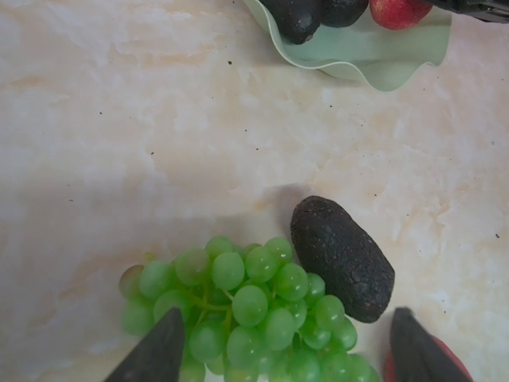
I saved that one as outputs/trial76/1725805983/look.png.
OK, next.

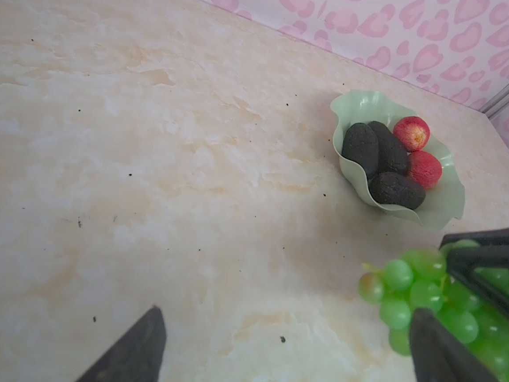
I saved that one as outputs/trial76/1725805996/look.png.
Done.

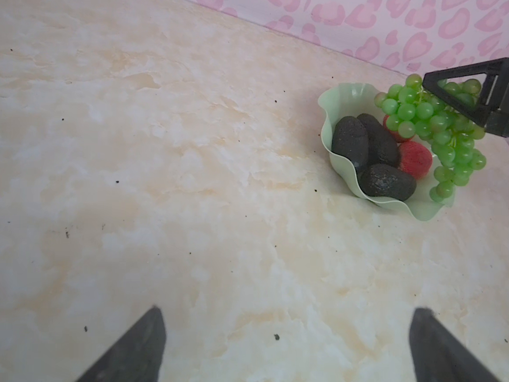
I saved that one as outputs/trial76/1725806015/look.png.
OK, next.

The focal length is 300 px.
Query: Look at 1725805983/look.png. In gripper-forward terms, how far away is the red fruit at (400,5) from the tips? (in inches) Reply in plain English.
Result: Measured along the approach axis, the fingertips are short of the red fruit at (400,5) by 9.5 inches.
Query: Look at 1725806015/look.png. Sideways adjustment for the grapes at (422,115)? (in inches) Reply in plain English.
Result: The TCP must translate sideways to align with the grapes at (422,115), by 6.5 inches right.
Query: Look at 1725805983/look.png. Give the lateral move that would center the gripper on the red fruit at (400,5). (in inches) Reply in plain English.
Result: The sideways correction needed to align the end effector with the red fruit at (400,5) is 4.3 inches right.
